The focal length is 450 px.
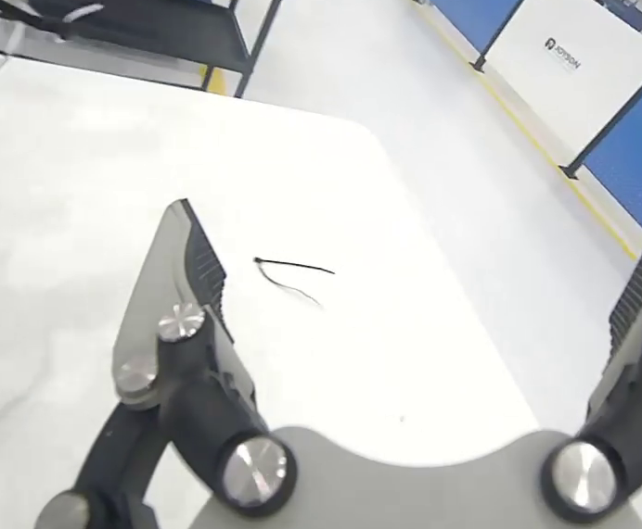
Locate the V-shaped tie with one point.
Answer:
(292, 266)

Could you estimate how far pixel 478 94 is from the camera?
3.42m

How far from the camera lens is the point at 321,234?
0.61 metres

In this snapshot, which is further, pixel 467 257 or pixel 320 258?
pixel 467 257

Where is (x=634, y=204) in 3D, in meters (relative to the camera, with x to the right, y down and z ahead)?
(2.141, -0.373, 2.664)

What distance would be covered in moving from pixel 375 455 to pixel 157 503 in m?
0.19

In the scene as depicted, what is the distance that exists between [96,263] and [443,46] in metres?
4.21

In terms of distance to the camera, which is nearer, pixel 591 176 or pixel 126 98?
pixel 126 98

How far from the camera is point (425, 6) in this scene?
13.663 feet

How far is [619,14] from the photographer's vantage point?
8.305 feet

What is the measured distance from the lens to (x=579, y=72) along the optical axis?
9.487ft

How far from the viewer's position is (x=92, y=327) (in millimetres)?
422

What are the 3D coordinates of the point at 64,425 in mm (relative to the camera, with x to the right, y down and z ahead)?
(-186, 116, 373)

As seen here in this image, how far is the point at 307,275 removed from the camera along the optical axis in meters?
0.56

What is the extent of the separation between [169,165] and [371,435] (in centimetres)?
39.0

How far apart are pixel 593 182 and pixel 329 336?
324.2 centimetres

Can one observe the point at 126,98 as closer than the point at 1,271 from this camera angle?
No

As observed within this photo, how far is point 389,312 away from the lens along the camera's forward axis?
0.57 metres
